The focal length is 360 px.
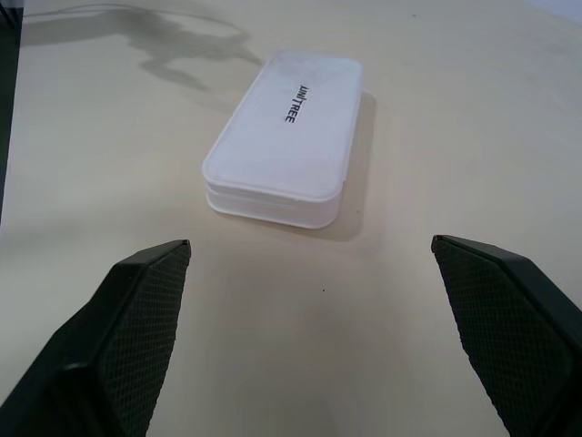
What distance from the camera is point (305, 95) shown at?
0.251 metres

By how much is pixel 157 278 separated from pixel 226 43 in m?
0.345

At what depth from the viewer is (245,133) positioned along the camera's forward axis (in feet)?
0.726

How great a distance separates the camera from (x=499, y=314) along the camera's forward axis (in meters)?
0.071

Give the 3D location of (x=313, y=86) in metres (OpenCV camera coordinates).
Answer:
(0.020, -0.095, 0.259)

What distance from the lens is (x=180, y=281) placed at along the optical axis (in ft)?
0.312

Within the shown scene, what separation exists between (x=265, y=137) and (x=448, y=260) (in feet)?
0.493

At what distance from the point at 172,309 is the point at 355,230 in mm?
146

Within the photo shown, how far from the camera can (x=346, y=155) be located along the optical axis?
21.5 cm

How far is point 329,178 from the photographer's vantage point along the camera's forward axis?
200mm

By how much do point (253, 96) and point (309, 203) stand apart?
0.099 metres

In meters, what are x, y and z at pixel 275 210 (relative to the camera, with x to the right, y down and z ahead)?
(-0.006, -0.004, 0.203)

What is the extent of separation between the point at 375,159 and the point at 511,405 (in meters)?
0.209

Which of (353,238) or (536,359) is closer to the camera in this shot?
(536,359)

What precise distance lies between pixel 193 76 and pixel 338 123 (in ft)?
0.522

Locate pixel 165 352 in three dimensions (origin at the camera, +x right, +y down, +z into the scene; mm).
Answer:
(-27, 30, 81)

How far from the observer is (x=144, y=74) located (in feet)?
1.041

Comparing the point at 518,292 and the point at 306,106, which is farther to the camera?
the point at 306,106

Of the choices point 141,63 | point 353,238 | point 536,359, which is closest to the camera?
point 536,359

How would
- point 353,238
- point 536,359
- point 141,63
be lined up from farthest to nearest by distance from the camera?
point 141,63 → point 353,238 → point 536,359

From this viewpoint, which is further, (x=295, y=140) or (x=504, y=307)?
(x=295, y=140)

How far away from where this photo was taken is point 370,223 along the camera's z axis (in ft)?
0.720

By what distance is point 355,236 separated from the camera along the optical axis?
0.695 ft
